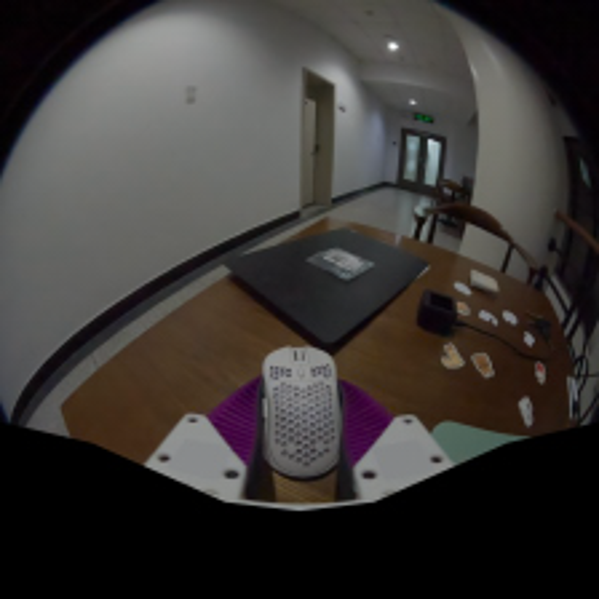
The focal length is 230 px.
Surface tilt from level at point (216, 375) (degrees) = 0
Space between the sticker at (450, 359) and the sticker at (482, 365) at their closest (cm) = 1.6
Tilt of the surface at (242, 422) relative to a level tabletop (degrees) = 32
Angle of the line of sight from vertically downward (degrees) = 54
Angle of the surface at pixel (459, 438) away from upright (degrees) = 90
